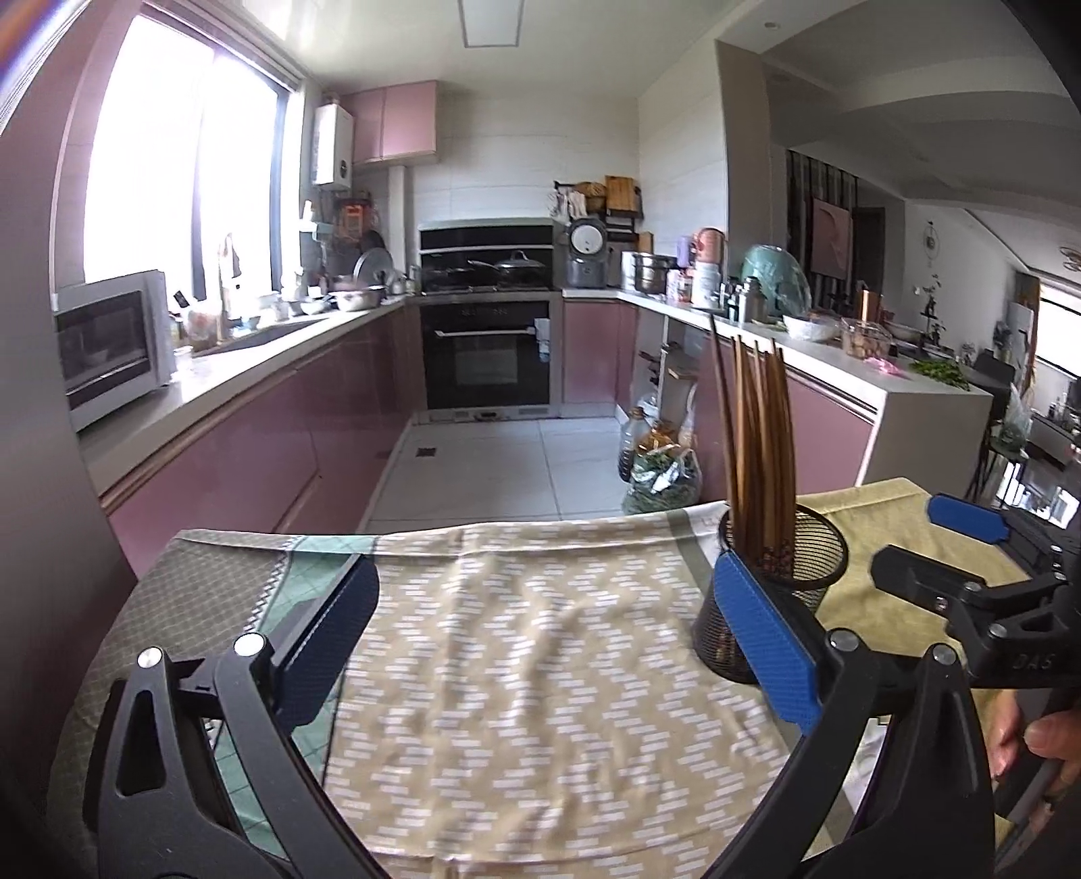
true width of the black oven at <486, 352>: 0.75 m
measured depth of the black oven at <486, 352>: 2.42 m
